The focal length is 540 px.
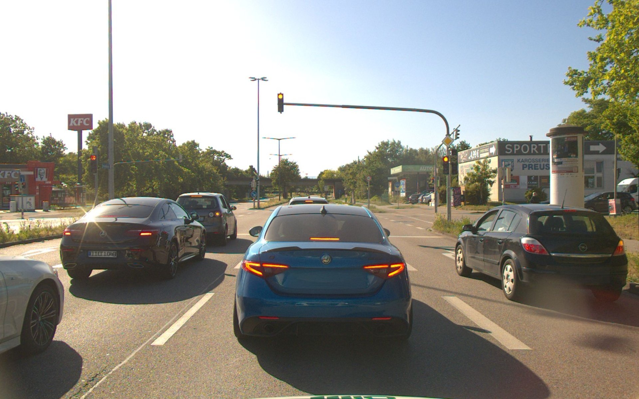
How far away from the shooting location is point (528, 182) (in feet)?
184

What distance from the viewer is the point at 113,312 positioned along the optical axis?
23.4ft

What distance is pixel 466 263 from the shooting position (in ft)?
35.2

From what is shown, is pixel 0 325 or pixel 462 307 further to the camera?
pixel 462 307

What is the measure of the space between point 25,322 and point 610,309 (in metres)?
7.42

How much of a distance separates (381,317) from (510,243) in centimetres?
435

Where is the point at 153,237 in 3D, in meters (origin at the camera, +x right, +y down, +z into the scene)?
(-2.89, 0.67, 9.10)

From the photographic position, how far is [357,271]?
5068 mm

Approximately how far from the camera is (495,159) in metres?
56.7

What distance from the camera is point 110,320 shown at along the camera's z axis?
6615 mm

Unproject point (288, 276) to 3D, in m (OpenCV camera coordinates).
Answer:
(-0.34, 0.71, 4.99)

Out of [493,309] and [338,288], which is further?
[493,309]

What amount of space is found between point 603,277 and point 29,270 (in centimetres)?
724

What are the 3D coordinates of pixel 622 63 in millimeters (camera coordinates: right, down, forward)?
(8247, -3517, 14877)

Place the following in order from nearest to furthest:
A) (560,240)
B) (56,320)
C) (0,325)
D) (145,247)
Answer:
(0,325)
(56,320)
(560,240)
(145,247)

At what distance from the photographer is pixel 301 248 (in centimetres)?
500

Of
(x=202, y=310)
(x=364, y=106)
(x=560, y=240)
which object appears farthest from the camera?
(x=364, y=106)

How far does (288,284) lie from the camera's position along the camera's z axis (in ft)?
16.4

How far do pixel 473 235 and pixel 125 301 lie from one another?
6401 mm

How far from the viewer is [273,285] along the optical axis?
497cm

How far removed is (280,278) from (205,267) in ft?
22.6

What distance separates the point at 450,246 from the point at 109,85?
18.0 meters

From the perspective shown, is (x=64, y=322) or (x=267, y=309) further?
(x=64, y=322)
